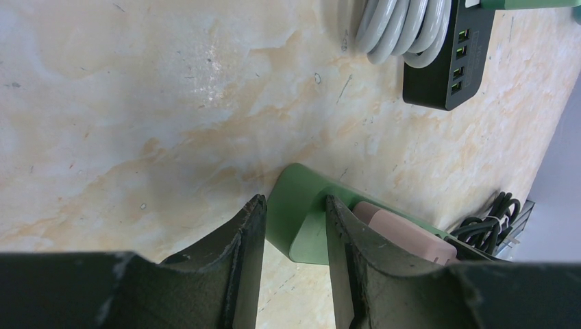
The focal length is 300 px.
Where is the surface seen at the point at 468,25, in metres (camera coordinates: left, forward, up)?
(-0.101, 0.170, 0.081)

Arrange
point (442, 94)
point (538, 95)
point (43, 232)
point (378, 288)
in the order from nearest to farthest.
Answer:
point (378, 288) < point (43, 232) < point (442, 94) < point (538, 95)

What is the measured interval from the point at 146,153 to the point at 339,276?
85mm

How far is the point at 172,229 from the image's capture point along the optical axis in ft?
0.435

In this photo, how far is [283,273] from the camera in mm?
195

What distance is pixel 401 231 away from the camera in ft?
0.451

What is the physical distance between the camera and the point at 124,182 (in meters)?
0.113

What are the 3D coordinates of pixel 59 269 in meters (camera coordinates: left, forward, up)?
(0.026, 0.033, -0.012)

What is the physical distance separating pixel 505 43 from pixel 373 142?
0.197 m

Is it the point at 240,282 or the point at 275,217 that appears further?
the point at 275,217

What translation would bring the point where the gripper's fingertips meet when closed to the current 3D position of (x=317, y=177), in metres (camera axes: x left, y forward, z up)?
(-0.011, 0.003, 0.013)

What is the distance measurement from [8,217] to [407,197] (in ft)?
0.853

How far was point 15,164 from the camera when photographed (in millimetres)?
91

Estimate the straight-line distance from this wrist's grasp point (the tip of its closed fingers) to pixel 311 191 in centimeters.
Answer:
1.0

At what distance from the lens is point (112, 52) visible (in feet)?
0.317

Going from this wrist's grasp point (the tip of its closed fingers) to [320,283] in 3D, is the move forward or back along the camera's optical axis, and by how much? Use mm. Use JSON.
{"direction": "forward", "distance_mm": 79}

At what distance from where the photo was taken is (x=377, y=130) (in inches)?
7.98

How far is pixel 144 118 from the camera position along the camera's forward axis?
0.110 meters

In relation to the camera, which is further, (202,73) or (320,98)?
(320,98)

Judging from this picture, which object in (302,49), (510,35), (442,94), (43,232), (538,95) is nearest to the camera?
(43,232)

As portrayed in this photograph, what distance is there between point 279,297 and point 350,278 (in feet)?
0.451

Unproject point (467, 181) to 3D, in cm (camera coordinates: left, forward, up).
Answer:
(-20.6, 35.1, -2.0)

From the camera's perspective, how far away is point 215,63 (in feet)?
0.390

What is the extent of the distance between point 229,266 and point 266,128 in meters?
0.087

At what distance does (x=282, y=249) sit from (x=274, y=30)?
105mm

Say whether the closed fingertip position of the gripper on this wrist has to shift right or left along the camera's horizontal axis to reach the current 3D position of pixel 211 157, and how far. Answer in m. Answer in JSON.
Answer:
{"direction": "left", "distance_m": 0.038}

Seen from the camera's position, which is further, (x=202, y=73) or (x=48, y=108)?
(x=202, y=73)
